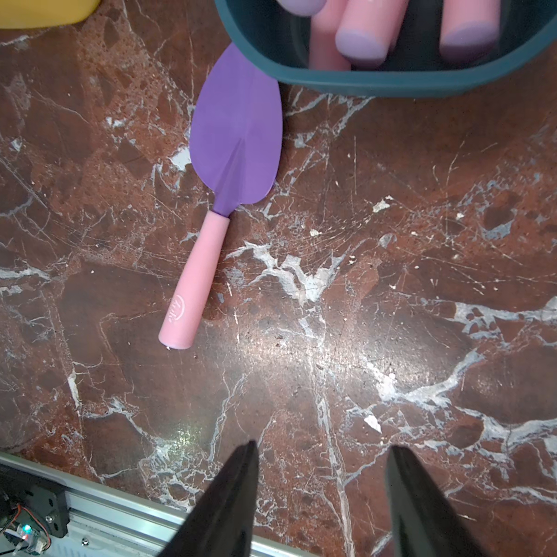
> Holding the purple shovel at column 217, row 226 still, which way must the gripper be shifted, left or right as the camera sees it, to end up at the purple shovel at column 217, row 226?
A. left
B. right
A
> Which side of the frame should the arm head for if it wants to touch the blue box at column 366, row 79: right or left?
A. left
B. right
B
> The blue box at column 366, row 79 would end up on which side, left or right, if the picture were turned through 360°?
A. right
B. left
A
